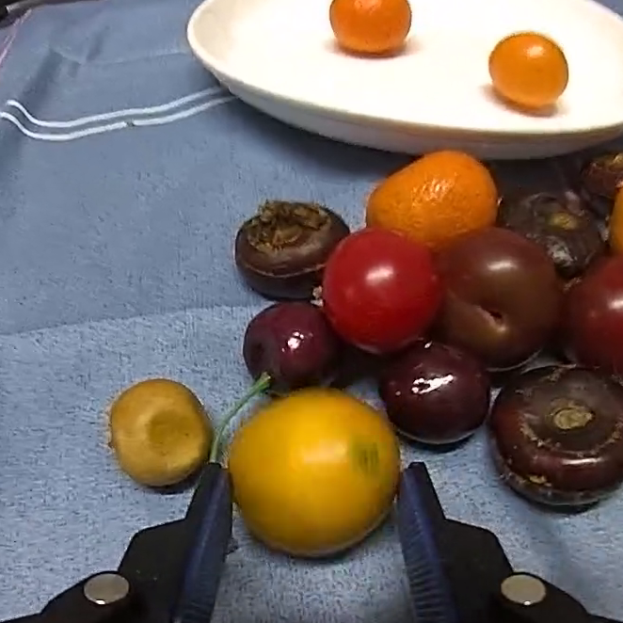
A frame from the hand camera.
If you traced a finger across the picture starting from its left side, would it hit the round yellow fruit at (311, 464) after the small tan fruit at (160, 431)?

yes

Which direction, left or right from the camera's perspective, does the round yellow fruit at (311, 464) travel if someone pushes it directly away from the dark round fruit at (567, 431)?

left

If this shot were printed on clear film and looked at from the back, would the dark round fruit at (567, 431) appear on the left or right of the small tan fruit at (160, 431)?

left

